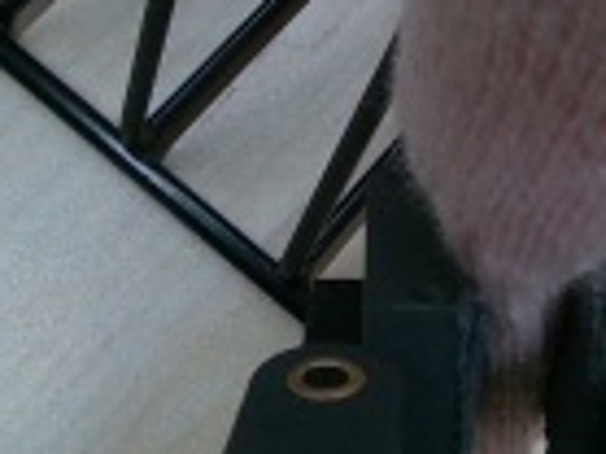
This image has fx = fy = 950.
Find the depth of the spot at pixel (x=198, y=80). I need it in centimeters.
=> 15.1 cm
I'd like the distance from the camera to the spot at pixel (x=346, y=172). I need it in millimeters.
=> 149 mm
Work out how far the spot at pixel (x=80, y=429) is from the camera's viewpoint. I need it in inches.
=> 5.6 in
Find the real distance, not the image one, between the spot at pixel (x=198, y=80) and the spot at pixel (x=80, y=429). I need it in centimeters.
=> 5.5 cm
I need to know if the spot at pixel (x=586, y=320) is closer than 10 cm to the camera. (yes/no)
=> yes
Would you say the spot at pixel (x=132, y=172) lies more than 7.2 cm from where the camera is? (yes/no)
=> yes
